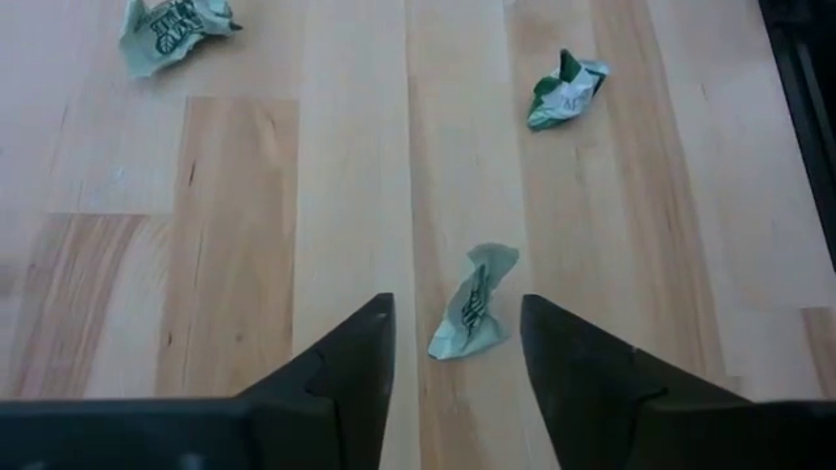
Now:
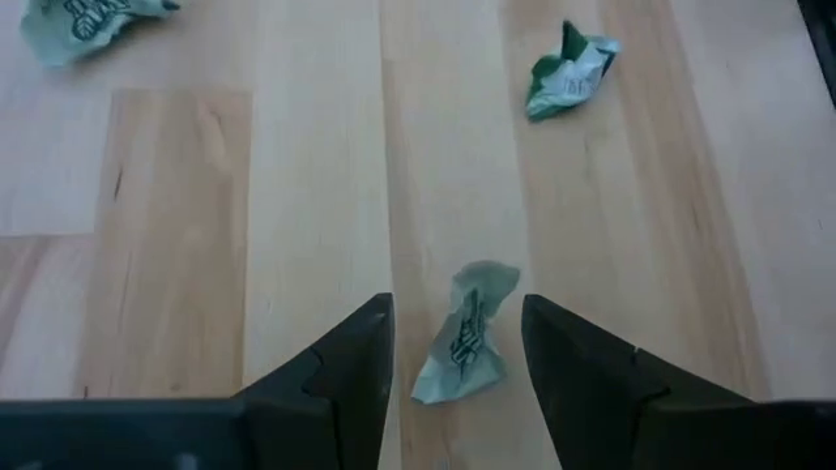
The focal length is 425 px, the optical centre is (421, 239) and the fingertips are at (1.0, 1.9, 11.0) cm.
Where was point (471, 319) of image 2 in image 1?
[479, 289]
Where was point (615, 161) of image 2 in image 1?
[602, 167]
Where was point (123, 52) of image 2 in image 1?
[196, 65]
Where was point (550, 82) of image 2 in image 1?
[549, 99]
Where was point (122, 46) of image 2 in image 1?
[195, 60]
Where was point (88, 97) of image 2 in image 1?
[167, 102]
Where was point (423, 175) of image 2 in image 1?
[441, 174]
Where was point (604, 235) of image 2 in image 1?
[590, 229]
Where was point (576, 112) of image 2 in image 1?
[570, 125]
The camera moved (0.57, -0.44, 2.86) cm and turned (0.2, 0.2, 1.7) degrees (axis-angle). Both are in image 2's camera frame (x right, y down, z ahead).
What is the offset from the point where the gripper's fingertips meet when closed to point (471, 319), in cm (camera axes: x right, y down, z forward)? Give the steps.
Same point in image 1: (479, 289)
Lens distortion: small
Corrected for the turn = (479, 289) rotated by (-0.2, -0.2, -1.7) degrees = (479, 289)
Disparity in y = 289 − 319 = -30 px
Pixels from centre = 289 − 239 = 50 px
Depth = (focal length × move down − pixels from centre × move ahead) / disparity = (425 × (-0.44) − 50 × 2.86) / (-30) = (-187 − 143) / (-30) = -330 / (-30) = 11.0 cm
Right of the camera = (x − centre x) × depth / focal length = (471 − 421) × 11.0 / 425 = 1.3 cm
Down from the camera = (y − centre y) × depth / focal length = (319 − 239) × 11.0 / 425 = 2.1 cm
From the fingertips = (right, down, depth) − fingertips = (1.3, 2.1, 11.0) − (1.0, 1.9, 11.0) = (0.3, 0.2, 0.0) cm
Between the fingers? yes
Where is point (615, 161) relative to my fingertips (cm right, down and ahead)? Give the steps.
Same point in image 1: (602, 167)
Lens distortion: small
Corrected for the turn = (602, 167) rotated by (-0.2, -0.2, -1.7) degrees = (598, 163)
Disparity in x = 598 − 615 = -17 px
Pixels from centre = 598 − 421 = 177 px
Depth = (focal length × move right − pixels from centre × move ahead) / disparity = (425 × 0.57 − 177 × 2.86) / (-17) = (242.25 − 506.22) / (-17) = -263.97 / (-17) = 15.5 cm
Right of the camera = (x − centre x) × depth / focal length = (615 − 421) × 15.5 / 425 = 7.1 cm
Down from the camera = (y − centre y) × depth / focal length = (161 − 239) × 15.5 / 425 = -2.8 cm
From the fingertips = (right, down, depth) − fingertips = (7.1, -2.8, 15.5) − (1.0, 1.9, 11.0) = (6.1, -4.7, 4.5) cm
Between the fingers? no
